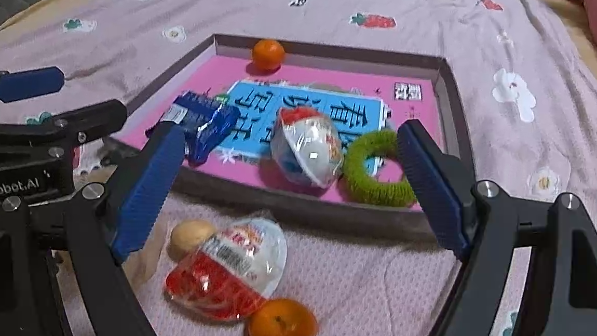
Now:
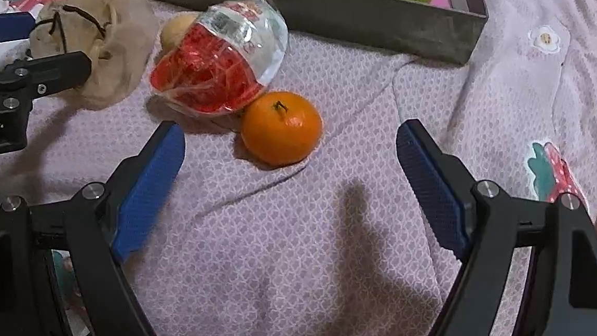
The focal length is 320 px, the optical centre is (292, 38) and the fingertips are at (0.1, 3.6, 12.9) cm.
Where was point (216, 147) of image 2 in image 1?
out of view
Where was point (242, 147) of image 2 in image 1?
out of view
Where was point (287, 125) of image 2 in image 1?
[286, 334]
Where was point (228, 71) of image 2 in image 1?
[234, 297]
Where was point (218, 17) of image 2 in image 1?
[222, 248]
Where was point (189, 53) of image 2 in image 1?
[200, 278]
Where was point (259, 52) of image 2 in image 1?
[260, 278]
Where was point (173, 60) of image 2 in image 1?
[185, 277]
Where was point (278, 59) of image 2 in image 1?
[278, 275]
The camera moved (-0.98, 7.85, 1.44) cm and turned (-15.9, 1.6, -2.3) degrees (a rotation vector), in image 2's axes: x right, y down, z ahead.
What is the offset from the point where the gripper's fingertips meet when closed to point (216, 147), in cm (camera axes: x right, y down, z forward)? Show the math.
Match in image 1: out of view, so can't triangulate
Estimated depth ≈ 14.7 cm
Right of the camera ≈ -3.8 cm
Down from the camera ≈ 5.3 cm
From the fingertips = (right, down, depth) - fingertips = (-3.8, 5.3, 14.7) - (0.1, 3.6, 12.9) = (-3.9, 1.7, 1.8) cm
Between the fingers? no
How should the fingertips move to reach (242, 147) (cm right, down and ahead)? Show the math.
Match in image 1: out of view, so can't triangulate
Estimated depth ≈ 14.8 cm
Right of the camera ≈ -2.4 cm
Down from the camera ≈ 5.3 cm
From the fingertips = (right, down, depth) - fingertips = (-2.4, 5.3, 14.8) - (0.1, 3.6, 12.9) = (-2.5, 1.7, 1.9) cm
Between the fingers? no
